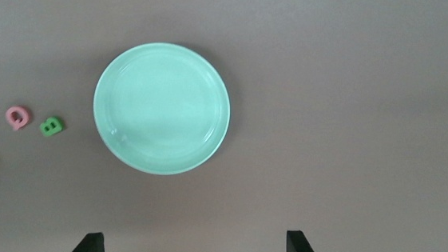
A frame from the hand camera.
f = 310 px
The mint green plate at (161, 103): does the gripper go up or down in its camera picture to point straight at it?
up

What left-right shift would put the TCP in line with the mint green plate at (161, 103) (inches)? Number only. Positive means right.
-2.7

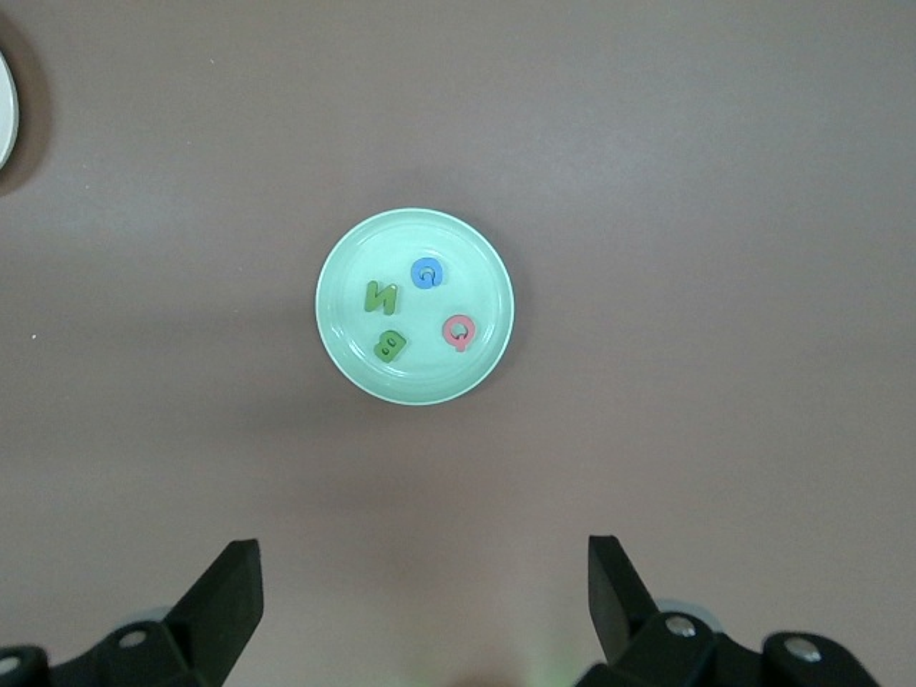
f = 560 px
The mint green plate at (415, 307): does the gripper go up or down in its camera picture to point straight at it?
up

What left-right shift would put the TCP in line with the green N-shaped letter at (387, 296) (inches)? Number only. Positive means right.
-2.4

